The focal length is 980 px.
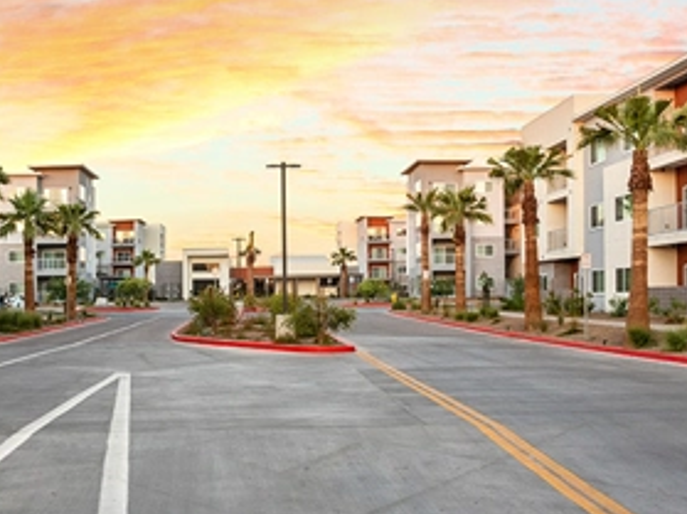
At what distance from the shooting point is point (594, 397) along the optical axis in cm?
1589

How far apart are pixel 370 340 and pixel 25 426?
22.4 meters

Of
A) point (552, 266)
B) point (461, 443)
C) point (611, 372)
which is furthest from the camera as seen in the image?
point (552, 266)

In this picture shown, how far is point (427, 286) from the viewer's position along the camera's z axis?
69.1 meters

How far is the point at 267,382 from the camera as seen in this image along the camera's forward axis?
18584 millimetres

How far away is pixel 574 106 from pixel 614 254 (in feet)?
40.3

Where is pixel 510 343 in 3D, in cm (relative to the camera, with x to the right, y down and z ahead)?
(544, 281, 3307)

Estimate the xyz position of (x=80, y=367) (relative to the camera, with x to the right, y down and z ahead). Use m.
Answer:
(-6.15, 2.58, 22.41)

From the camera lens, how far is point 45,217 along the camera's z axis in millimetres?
60848

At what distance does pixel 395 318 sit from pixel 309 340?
30.8m

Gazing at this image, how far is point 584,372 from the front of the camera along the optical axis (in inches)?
815

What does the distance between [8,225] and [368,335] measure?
30860 millimetres

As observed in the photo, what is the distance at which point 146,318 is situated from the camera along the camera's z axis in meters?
65.3

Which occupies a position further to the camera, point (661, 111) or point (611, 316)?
point (611, 316)

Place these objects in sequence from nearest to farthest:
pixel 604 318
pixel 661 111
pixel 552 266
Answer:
pixel 661 111, pixel 604 318, pixel 552 266

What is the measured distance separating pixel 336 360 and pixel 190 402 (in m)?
10.0

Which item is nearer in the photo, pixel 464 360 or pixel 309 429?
pixel 309 429

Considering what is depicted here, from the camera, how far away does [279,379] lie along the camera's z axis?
19.1 m

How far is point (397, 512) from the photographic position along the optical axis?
303 inches

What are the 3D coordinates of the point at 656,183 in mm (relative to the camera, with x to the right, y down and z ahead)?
(14871, -3593, 48451)

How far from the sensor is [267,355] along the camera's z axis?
26816 mm

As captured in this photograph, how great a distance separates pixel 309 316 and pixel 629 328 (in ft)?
31.4

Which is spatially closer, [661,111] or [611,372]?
[611,372]
